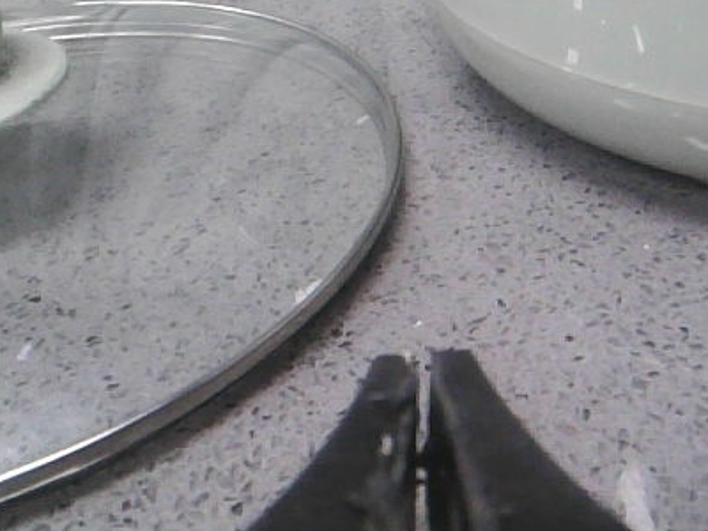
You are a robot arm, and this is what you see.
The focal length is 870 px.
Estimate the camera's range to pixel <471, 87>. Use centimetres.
29.2 centimetres
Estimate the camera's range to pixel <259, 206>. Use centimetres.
24.9 centimetres
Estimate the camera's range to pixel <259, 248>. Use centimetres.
23.3 centimetres
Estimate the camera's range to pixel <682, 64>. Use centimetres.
18.4 centimetres
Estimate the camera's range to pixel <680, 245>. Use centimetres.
21.2 centimetres
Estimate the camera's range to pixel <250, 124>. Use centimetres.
28.8 centimetres
